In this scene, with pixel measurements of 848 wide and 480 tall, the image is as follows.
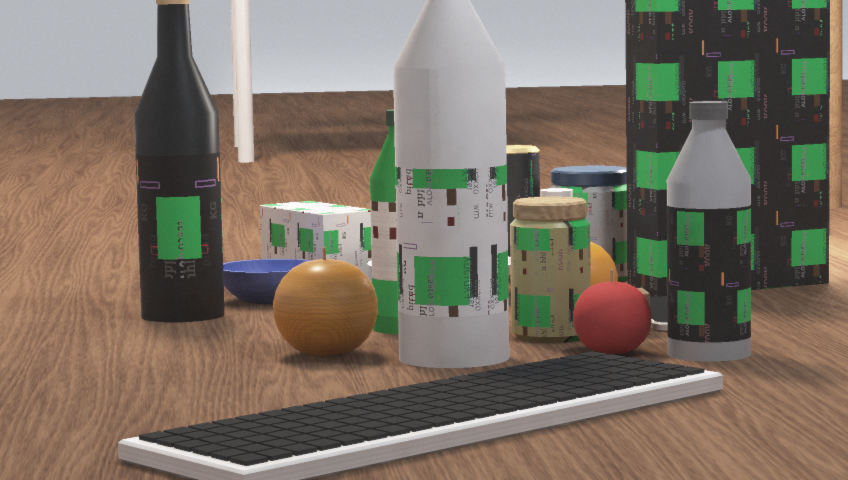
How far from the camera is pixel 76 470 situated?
1313mm

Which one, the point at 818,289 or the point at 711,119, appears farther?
the point at 818,289

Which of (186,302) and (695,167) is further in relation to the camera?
(186,302)

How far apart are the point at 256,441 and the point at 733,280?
495 mm

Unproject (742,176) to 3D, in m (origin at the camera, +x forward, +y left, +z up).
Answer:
(1.650, -0.248, 0.049)

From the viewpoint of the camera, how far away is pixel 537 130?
14.522 feet

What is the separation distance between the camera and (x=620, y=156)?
3697 millimetres

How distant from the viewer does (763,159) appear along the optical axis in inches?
79.90

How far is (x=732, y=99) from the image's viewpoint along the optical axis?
2.008 metres

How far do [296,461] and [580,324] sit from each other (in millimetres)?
464

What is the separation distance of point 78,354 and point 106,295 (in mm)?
347

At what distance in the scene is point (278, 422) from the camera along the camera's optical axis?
4.476 feet

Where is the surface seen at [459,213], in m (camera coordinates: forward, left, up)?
(1.633, -0.027, 0.020)

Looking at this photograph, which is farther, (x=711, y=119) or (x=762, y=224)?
(x=762, y=224)

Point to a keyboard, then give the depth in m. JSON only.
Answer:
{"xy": [415, 419], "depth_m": 1.368}

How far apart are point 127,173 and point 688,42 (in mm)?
1720

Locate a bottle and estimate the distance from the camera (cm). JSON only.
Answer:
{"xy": [709, 243], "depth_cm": 164.3}

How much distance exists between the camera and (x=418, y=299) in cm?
165.0

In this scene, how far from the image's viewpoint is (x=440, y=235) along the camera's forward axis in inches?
64.38
